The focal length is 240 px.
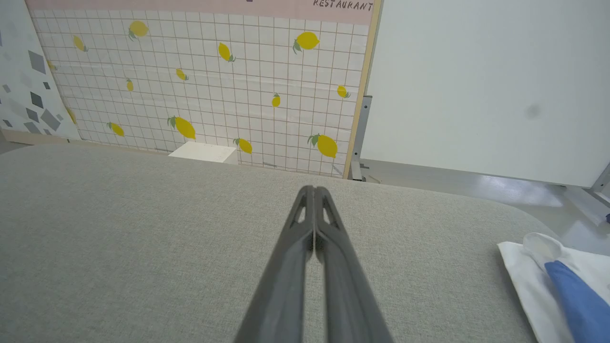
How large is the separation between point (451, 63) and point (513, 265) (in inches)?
31.80

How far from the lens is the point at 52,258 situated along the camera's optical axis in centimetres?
22.9

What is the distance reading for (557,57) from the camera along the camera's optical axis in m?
0.759

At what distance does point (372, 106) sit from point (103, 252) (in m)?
0.929

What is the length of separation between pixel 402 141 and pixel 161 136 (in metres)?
1.043

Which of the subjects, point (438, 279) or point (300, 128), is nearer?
point (438, 279)

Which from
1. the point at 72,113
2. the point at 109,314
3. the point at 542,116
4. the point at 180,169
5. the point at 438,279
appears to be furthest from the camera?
the point at 72,113

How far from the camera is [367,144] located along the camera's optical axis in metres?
1.036

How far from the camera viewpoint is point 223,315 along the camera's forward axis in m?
0.197

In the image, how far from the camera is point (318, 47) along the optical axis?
73.2cm

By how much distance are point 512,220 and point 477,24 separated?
2.400ft

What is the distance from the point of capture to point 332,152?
905 mm

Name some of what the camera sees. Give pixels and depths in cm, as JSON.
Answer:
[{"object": "garment", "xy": [555, 281], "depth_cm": 21.6}]

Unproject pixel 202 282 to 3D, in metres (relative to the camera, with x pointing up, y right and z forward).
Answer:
(-0.107, -0.097, 0.220)

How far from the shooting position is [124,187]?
342mm

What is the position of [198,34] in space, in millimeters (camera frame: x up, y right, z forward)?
(454, -353, 766)

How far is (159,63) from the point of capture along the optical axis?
835 millimetres

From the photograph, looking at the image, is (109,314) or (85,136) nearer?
(109,314)
